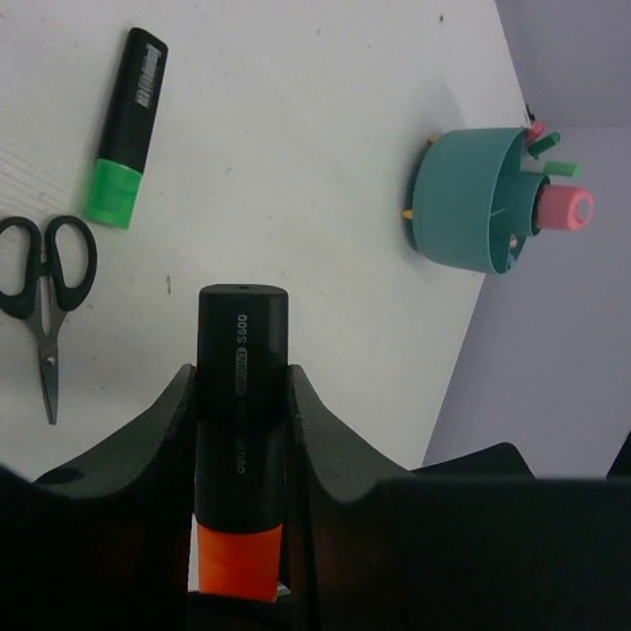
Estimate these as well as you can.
Based on the photo, is the green highlighter at pixel (129, 125) narrow enough to grip with fingers that open to 60 mm?
a. Yes b. No
a.
To get to the black-handled scissors, which way along the depth axis does the orange highlighter at pixel (242, 318) move, closer to the camera or farther from it?
a. farther b. closer
a.
Tell me whether the orange highlighter at pixel (242, 318) is left or right of the green highlighter at pixel (129, 125) in the image.
a. right b. left
a.
In terms of the image's left and right, which way does the black-handled scissors go to reach the orange highlighter at pixel (242, 318)?
a. left b. right
b.
Which is it for the orange highlighter at pixel (242, 318) to reach the green highlighter at pixel (129, 125): farther from the camera, or closer to it?
a. closer b. farther
b.
quick one: in the image, would the green highlighter at pixel (129, 125) go down or up to get to the black-handled scissors?
a. down b. up
a.
